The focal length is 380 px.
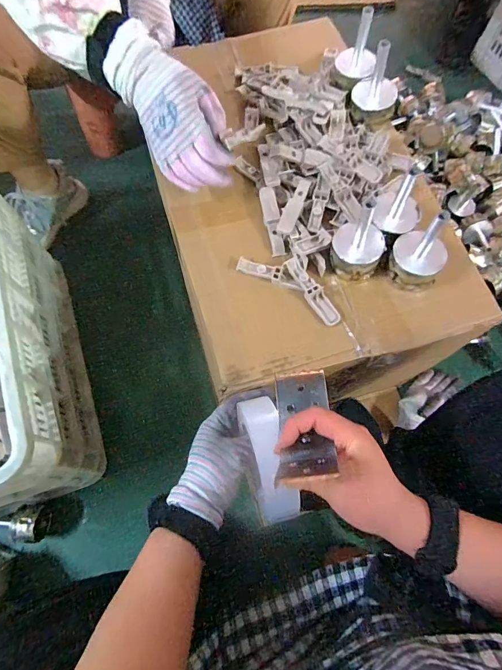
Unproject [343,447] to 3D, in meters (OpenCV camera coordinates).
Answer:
(0.075, 0.091, 0.305)

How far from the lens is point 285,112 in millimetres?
593

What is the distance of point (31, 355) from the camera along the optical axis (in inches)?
23.61

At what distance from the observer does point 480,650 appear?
0.773 feet

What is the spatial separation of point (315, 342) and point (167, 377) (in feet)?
1.457

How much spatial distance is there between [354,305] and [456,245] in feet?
0.495

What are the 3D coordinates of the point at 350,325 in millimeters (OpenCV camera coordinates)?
(122, -10, 474)

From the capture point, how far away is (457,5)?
122.7cm

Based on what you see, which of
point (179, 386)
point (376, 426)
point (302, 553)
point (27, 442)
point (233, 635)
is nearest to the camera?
point (233, 635)

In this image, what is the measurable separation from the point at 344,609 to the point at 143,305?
701 mm

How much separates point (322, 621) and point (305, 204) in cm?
48.7

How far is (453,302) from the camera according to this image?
0.482 meters

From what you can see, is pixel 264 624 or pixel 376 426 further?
pixel 376 426

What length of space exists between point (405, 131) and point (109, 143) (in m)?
0.770

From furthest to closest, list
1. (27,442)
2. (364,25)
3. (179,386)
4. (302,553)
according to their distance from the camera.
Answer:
(179,386) > (364,25) > (27,442) > (302,553)

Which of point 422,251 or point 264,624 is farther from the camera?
point 422,251

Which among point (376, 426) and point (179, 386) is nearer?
point (376, 426)

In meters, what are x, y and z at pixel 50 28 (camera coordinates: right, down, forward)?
(-0.222, -0.338, 0.445)

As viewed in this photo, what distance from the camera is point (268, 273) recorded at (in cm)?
49.6

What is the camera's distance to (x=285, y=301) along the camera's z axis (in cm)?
48.7

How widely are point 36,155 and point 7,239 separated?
26.2 cm

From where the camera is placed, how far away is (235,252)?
51.7 centimetres

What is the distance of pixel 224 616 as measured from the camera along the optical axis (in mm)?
350
